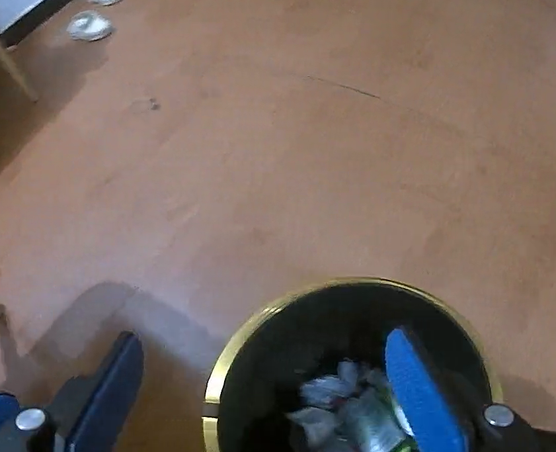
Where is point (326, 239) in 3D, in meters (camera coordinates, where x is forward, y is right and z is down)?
(0.664, 0.080, 0.023)

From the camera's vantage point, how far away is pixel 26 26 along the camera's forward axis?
4.989 ft

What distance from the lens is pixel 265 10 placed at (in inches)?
43.89

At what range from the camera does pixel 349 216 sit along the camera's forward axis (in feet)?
2.230

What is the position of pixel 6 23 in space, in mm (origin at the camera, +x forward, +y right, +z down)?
(1458, -1301, -993)

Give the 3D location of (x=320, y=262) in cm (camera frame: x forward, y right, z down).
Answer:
(64.5, 6.9, 5.8)

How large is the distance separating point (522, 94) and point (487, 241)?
42.2 cm

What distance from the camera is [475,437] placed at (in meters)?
0.070

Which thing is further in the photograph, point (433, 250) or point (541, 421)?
point (433, 250)

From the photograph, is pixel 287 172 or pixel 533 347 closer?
pixel 533 347

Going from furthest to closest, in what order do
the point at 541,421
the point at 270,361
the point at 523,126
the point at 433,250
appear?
the point at 523,126
the point at 433,250
the point at 541,421
the point at 270,361

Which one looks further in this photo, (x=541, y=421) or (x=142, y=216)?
(x=142, y=216)

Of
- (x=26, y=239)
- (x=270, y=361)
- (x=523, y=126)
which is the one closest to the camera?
(x=270, y=361)

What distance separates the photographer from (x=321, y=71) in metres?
0.901

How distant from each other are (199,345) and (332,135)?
1.535 ft

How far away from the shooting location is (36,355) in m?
0.641

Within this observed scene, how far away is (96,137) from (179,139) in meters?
0.249

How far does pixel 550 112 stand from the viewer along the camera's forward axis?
2.394ft

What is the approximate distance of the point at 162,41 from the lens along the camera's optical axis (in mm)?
1126

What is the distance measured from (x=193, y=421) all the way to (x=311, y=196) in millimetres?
424

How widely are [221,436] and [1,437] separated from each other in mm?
284

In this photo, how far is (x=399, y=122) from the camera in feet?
2.545

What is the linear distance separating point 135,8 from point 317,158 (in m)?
1.097
